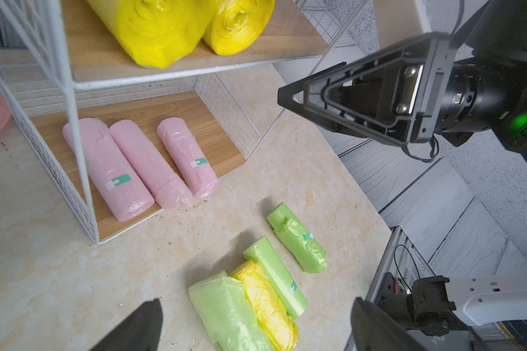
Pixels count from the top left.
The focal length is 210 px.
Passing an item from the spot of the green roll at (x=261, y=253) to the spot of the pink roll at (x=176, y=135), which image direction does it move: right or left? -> left
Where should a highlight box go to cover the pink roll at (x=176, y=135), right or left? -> left
